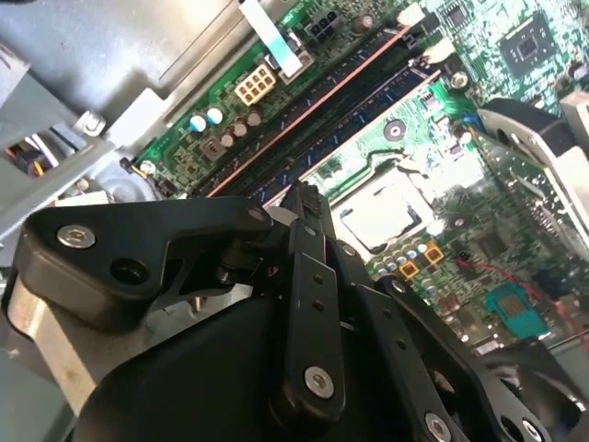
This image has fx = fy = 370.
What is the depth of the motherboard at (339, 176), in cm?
17.7
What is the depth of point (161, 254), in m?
0.076
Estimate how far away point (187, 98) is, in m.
0.197
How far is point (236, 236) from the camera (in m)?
0.102
